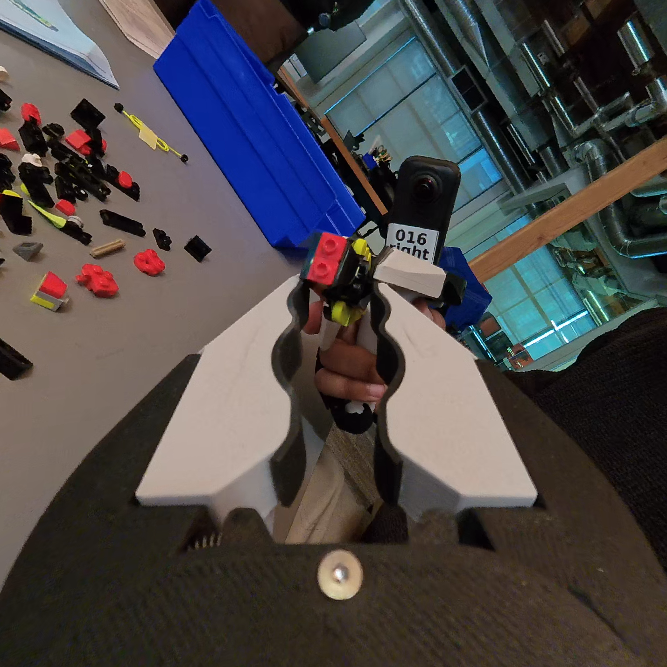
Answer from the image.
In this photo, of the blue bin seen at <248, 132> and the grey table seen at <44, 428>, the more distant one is the blue bin.
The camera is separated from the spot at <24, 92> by 23.5 centimetres.
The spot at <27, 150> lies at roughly 20.9 centimetres from the camera.
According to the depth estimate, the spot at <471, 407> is 8.0 centimetres from the camera.
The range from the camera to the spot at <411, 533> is 5.9 centimetres.
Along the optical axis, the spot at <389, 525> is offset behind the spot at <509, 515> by 20.5 centimetres.
